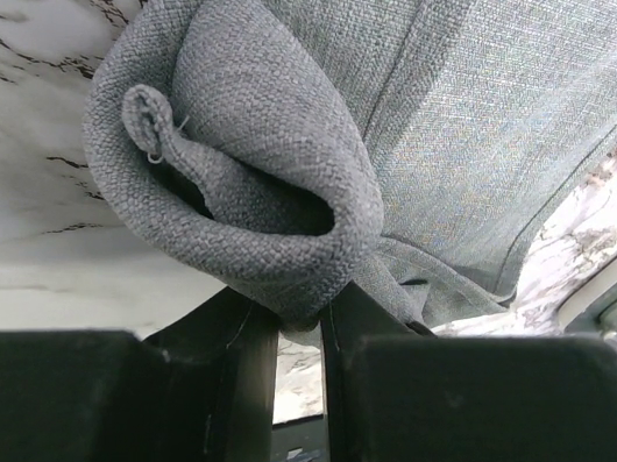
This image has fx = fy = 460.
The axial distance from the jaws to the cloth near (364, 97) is 2.4 centimeters.
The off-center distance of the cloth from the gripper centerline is 1.9 centimeters to the right.
